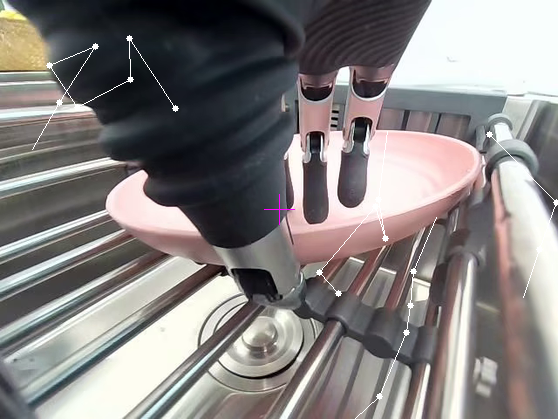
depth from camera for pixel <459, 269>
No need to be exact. 77 mm
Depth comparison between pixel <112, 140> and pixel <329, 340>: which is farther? Pixel <329, 340>
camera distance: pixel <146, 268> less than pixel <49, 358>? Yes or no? No
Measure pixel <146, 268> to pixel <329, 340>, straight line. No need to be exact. 163 mm
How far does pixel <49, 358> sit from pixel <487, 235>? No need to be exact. 181 mm
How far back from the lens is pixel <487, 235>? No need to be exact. 100 mm
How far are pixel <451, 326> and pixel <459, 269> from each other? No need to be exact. 22 mm
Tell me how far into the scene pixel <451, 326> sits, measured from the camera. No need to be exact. 62 mm
